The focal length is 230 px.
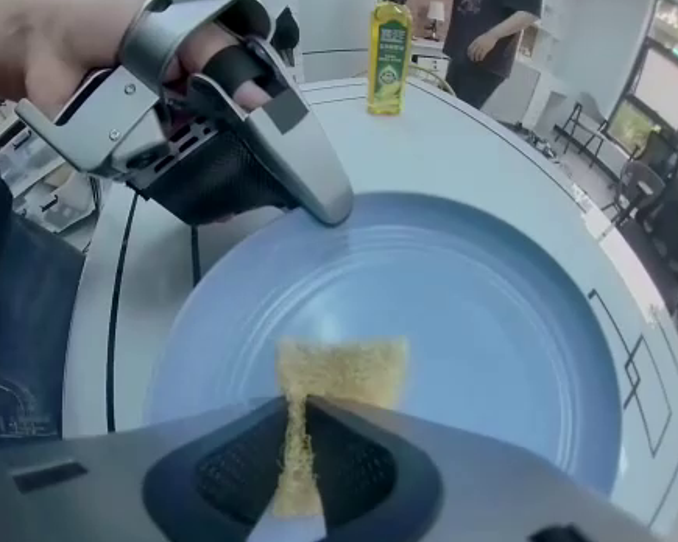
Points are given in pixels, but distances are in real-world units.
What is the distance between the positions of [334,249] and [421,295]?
0.206ft

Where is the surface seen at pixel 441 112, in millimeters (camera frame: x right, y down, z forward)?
(175, -255, 339)

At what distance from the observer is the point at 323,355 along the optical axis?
117 mm

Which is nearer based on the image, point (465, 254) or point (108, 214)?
point (465, 254)

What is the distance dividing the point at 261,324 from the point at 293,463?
0.250ft

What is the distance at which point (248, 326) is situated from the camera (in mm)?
126

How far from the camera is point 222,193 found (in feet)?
0.437

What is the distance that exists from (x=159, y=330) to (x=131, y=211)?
16.3 cm

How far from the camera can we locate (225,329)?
0.388 feet

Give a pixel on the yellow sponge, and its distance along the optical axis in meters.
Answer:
[340, 369], 0.114 meters

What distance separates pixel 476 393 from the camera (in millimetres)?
121

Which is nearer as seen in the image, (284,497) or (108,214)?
(284,497)

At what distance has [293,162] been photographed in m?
0.109

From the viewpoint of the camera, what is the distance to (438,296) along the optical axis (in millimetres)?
150

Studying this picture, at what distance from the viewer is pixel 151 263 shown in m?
0.156

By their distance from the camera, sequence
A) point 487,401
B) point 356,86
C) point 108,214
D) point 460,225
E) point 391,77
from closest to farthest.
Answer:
point 487,401 < point 460,225 < point 108,214 < point 391,77 < point 356,86

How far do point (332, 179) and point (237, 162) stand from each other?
59 millimetres

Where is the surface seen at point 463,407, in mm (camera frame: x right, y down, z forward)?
(73, 75, 116)
